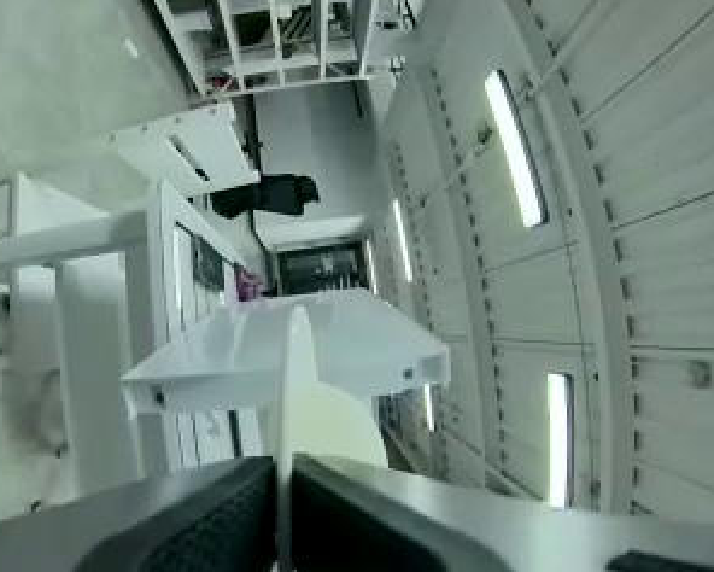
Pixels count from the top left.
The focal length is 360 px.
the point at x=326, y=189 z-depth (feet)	14.8
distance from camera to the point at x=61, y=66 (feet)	3.7
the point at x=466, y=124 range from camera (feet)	12.5
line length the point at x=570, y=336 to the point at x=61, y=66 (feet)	12.0
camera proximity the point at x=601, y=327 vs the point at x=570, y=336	point at x=601, y=327
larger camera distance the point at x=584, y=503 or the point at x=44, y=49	point at x=584, y=503
